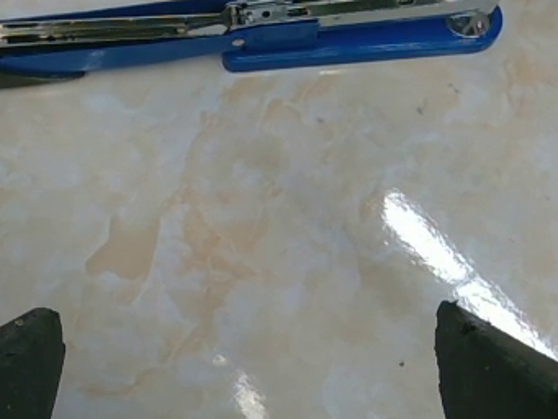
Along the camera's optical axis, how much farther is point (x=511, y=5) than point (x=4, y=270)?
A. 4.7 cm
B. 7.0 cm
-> B. 7.0 cm
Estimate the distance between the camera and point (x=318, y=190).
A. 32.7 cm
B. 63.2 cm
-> A. 32.7 cm
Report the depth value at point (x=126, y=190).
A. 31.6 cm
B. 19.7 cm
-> A. 31.6 cm
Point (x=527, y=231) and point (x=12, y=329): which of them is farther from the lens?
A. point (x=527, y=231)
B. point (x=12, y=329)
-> A. point (x=527, y=231)
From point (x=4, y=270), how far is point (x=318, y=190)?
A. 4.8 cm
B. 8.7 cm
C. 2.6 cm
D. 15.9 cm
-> D. 15.9 cm
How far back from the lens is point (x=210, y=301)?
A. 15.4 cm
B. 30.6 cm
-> B. 30.6 cm
